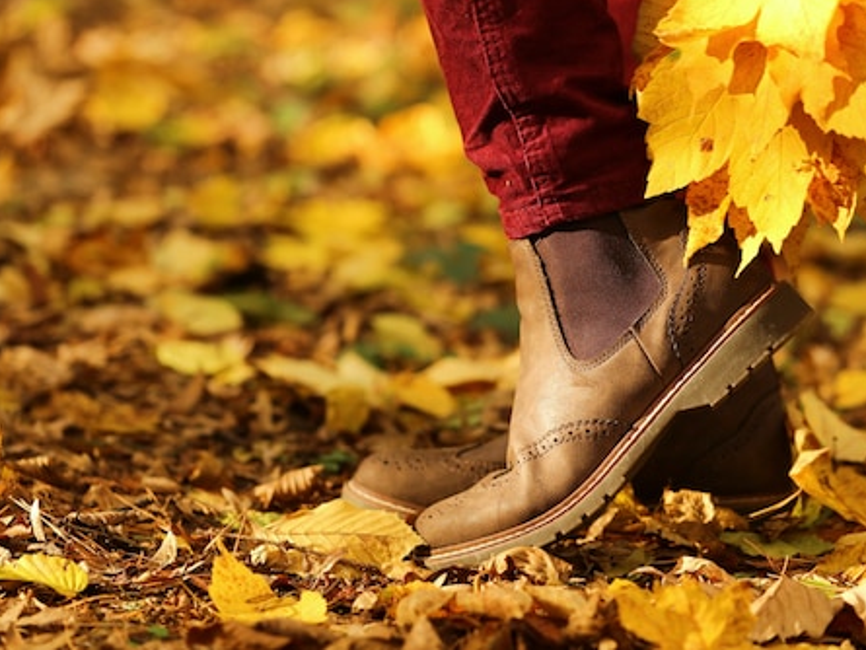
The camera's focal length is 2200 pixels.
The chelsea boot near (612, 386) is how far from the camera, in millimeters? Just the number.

1296

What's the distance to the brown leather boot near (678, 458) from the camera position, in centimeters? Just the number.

140.0

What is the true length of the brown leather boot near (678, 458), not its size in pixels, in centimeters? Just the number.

28.7

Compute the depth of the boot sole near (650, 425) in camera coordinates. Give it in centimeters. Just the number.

129.7

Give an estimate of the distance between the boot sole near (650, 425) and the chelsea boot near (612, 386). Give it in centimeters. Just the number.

3.3

